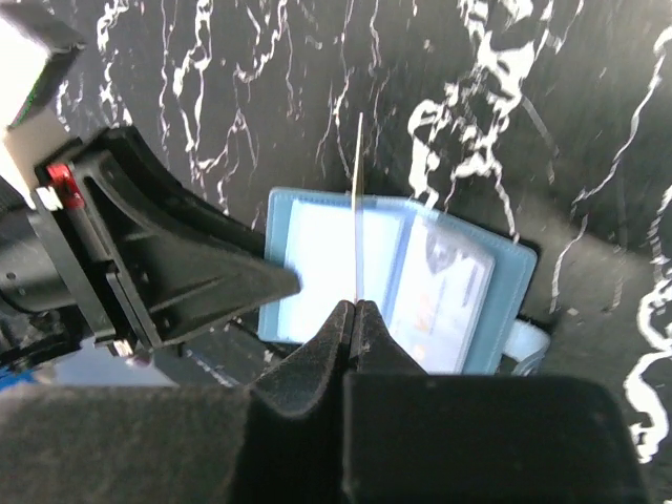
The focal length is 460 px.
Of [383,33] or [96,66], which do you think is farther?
[96,66]

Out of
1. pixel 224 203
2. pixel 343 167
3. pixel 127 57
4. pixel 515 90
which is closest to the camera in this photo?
pixel 515 90

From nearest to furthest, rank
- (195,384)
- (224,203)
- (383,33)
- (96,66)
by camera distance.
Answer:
1. (383,33)
2. (224,203)
3. (96,66)
4. (195,384)

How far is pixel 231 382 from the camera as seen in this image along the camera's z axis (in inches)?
17.44

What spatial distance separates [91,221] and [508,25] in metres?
0.212

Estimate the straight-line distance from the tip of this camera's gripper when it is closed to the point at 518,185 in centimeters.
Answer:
12.3

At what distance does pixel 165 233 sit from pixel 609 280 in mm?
214

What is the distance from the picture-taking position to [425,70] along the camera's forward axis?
235 mm

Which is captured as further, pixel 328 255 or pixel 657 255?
pixel 328 255

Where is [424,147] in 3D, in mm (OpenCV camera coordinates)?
(49, -58, 248)

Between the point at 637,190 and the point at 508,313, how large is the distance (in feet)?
0.282

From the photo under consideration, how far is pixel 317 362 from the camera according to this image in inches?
3.61

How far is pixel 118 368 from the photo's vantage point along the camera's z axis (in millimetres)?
609

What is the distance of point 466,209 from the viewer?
0.242 m

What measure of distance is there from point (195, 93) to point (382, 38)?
17.2 cm

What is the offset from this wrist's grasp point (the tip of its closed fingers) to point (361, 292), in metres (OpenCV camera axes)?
(0.009, 0.005, 0.121)

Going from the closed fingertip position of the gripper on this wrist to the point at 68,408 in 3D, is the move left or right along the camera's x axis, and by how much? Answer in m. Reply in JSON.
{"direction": "left", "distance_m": 0.026}

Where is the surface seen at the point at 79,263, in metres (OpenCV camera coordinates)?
(-0.117, 0.005, 0.220)

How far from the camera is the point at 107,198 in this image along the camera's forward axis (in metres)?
0.219

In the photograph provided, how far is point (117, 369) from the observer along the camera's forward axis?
614 mm

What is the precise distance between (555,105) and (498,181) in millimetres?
45

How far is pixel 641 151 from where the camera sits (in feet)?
0.602

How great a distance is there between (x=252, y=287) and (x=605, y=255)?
0.181m

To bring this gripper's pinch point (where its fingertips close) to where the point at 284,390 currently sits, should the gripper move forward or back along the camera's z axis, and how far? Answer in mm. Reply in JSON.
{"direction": "back", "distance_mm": 72}

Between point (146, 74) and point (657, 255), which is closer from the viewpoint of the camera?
point (657, 255)

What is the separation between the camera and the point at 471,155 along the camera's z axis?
9.15 inches

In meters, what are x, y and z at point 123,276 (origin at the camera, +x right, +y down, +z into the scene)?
(-0.101, 0.012, 0.226)
